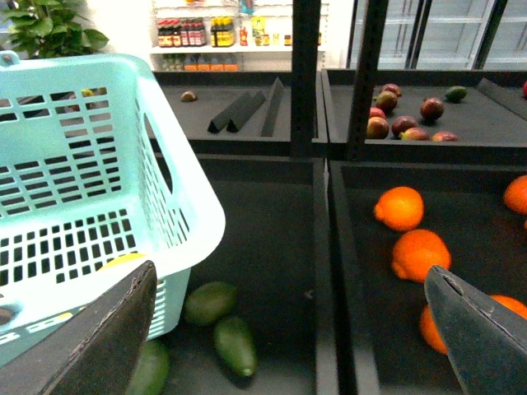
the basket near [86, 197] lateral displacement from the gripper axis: Left by 245 millimetres.
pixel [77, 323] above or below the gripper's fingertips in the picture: Below.
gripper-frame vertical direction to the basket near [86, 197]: Down.
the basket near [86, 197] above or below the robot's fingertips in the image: Above.
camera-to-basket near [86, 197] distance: 435 millimetres.
